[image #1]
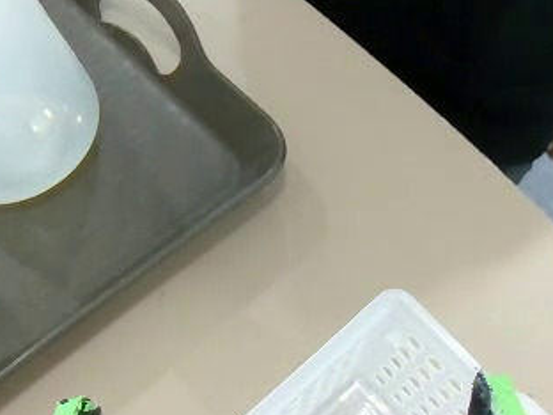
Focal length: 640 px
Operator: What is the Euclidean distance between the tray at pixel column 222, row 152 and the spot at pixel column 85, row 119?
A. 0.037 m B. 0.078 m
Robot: B.
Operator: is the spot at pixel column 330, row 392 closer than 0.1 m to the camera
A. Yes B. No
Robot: B.
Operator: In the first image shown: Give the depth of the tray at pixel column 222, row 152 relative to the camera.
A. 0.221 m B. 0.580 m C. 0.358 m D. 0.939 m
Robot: C.
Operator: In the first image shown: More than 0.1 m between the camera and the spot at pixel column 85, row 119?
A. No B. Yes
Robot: B.
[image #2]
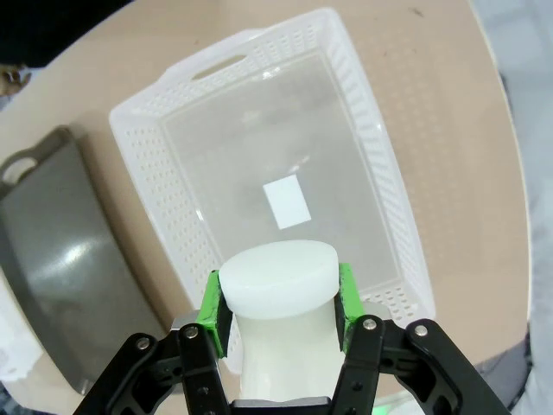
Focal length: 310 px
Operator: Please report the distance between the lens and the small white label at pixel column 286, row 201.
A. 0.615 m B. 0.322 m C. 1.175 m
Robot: B.
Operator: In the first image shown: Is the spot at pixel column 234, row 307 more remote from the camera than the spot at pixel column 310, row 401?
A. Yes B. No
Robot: A.
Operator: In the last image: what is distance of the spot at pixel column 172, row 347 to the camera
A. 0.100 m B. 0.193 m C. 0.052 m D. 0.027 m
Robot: A.
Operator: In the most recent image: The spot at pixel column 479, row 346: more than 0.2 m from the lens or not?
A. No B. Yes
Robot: B.
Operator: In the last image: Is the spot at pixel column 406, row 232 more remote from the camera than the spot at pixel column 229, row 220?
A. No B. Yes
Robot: A.
